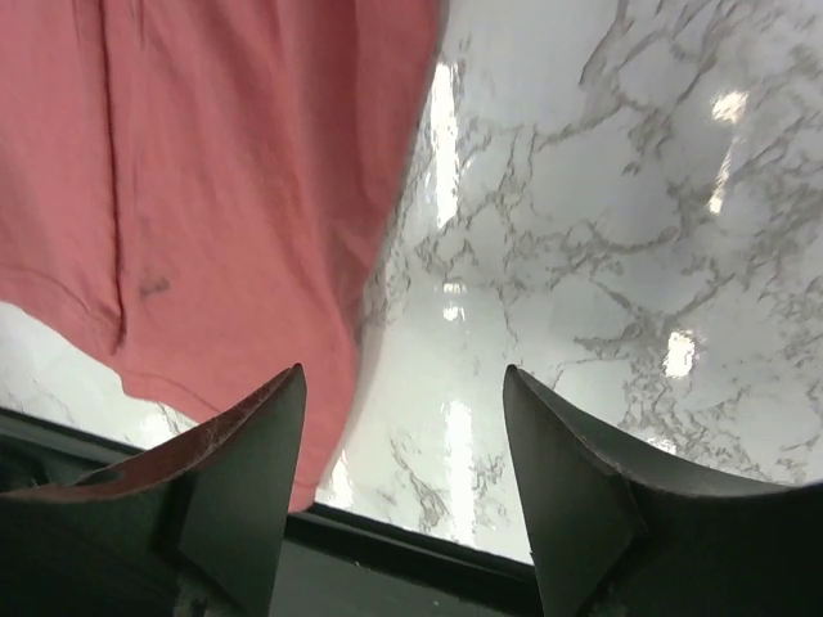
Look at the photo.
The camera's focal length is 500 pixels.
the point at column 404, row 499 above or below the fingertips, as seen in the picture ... Below
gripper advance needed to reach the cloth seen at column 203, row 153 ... 8.5 centimeters
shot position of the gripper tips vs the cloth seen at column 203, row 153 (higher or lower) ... Lower
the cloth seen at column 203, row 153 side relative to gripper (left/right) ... Left
